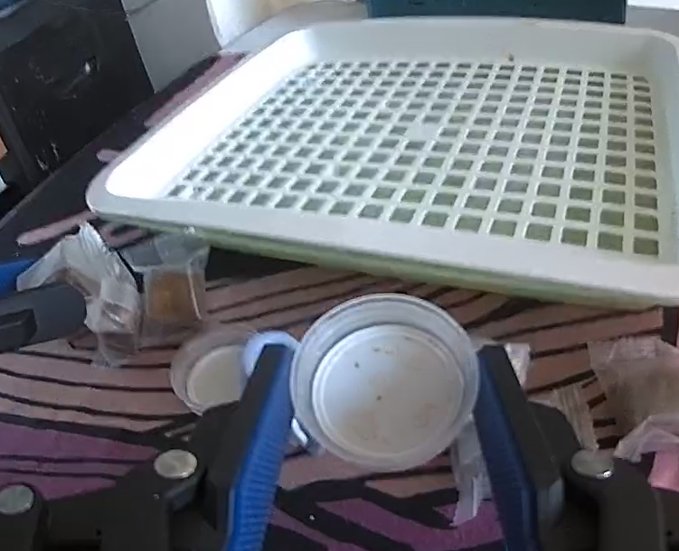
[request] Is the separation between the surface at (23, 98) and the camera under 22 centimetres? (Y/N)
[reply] N
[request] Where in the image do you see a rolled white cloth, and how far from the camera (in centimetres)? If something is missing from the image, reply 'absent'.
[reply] absent
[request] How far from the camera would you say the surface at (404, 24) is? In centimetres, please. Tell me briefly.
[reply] Estimated at 38.5 centimetres.
